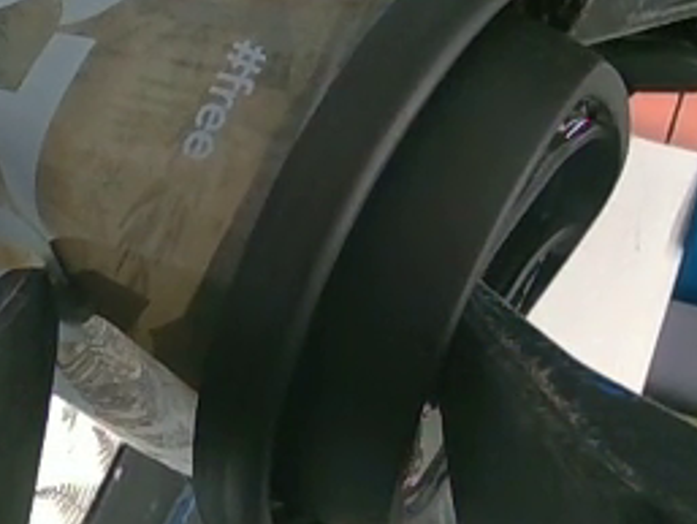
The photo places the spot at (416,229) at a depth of 11.5 cm.
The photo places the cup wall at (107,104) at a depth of 12.5 cm.
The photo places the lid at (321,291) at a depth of 11.2 cm.
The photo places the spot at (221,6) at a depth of 12.7 cm.
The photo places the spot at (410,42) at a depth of 11.6 cm.
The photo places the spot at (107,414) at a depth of 14.1 cm.
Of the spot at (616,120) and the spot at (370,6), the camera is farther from the spot at (616,120).
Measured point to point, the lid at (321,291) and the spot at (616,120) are 5.9 cm apart.
